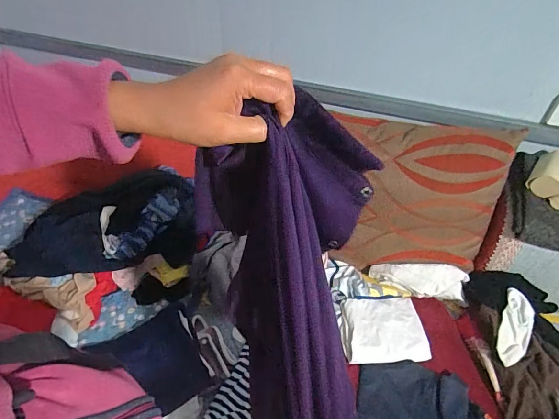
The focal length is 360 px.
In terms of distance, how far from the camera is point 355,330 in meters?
0.986

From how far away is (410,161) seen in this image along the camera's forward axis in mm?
1036

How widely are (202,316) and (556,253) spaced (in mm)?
987

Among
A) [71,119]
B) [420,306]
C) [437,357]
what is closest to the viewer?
[71,119]

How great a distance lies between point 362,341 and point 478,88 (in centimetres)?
79.3

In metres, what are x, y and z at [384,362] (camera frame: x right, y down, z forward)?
(0.270, 0.394, 0.935)

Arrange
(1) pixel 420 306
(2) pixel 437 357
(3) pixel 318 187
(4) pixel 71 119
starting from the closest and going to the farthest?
(4) pixel 71 119 < (3) pixel 318 187 < (2) pixel 437 357 < (1) pixel 420 306

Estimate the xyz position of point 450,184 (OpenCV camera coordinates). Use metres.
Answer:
(0.481, -0.071, 1.023)

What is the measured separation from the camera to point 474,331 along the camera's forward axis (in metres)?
0.961

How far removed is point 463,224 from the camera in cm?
103.6

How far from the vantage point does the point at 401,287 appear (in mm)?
1101

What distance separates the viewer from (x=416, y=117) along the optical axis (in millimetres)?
1126

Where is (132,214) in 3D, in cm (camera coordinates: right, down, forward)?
(-42.3, 1.4, 104.6)

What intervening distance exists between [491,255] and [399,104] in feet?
1.708

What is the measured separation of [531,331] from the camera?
0.901 m

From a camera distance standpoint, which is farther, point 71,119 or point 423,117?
point 423,117

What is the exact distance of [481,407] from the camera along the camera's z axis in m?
0.854

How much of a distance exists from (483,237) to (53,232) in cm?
124.5

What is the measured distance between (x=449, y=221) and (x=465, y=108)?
0.349m

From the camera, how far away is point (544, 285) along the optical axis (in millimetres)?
1051

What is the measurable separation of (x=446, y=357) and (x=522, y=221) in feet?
1.372

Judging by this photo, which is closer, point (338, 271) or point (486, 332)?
point (486, 332)
